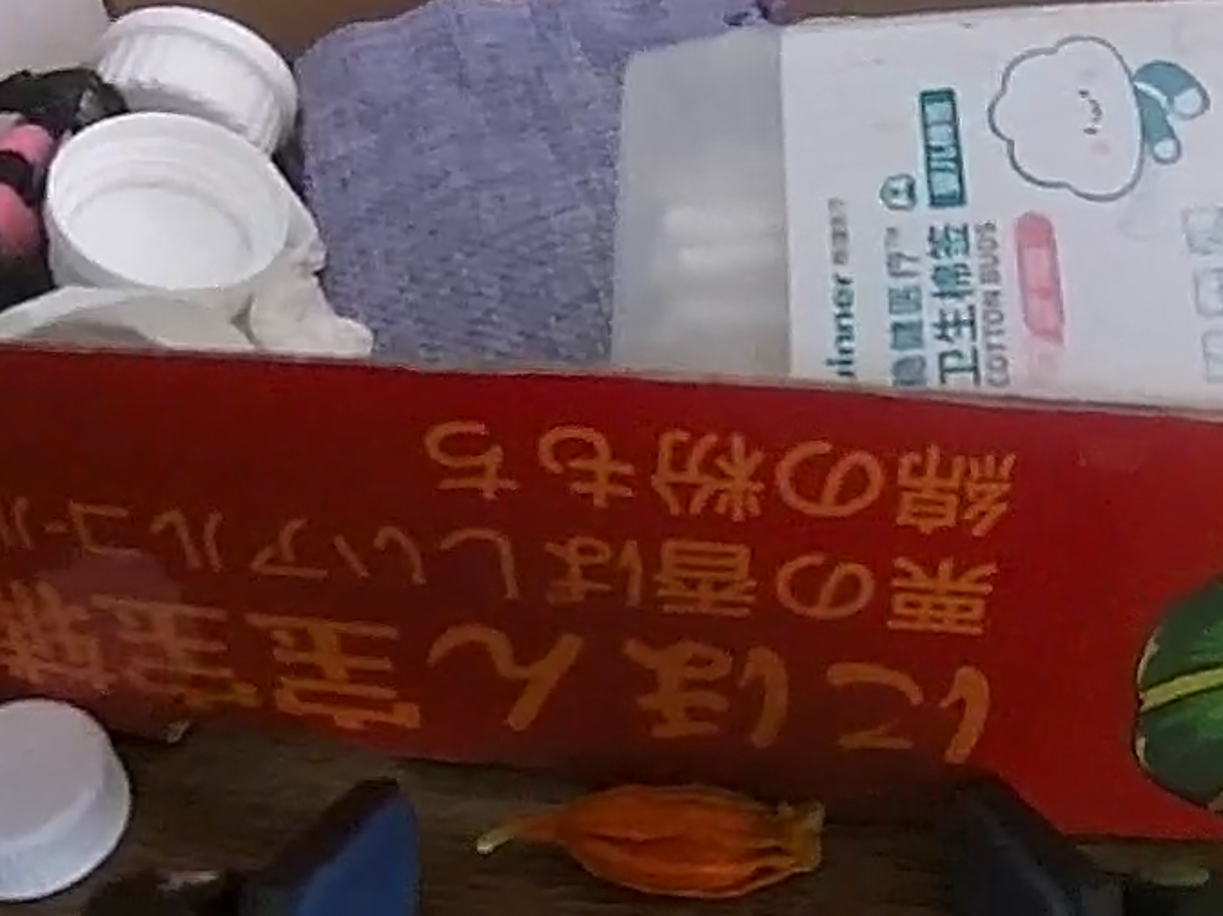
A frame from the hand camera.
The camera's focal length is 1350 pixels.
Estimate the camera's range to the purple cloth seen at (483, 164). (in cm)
It's about 22.0 centimetres away.

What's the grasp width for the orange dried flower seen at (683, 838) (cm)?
Best guess: 1.4 centimetres.

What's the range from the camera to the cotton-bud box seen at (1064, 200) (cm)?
13.7 centimetres, roughly.

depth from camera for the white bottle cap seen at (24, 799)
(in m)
0.162 metres, roughly.

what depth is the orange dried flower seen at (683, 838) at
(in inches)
The camera is 6.3 inches from the orange dried flower seen at (683, 838).

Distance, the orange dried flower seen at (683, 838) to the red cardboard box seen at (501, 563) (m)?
approx 0.042 metres

